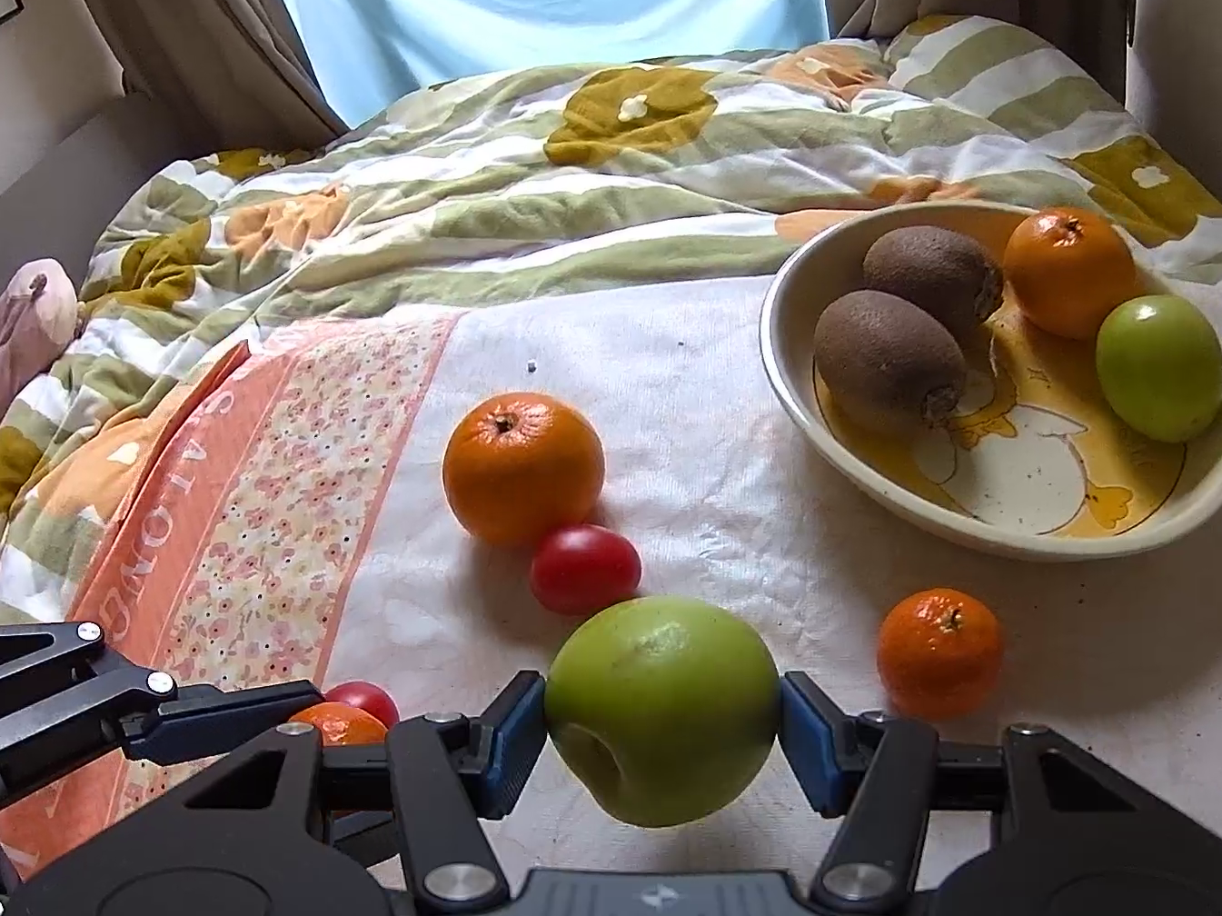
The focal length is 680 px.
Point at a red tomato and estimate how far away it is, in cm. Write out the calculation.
Location: (586, 569)
Edges: (532, 590), (634, 546)
Span in pixels = √((634 − 532)² + (590 − 546)²) = 111 px
Physical span ≈ 3.5 cm
Distance = focal length × physical span / span in pixels = 680 × 3.5 / 111 = 21.4 cm
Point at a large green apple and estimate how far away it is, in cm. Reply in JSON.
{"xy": [661, 707], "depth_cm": 11.8}
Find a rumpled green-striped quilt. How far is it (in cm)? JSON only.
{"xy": [557, 184], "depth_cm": 74.6}
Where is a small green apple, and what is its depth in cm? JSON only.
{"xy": [1161, 366], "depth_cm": 18.2}
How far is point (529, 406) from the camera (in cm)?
22.7
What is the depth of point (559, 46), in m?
1.160
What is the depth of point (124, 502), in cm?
27.6
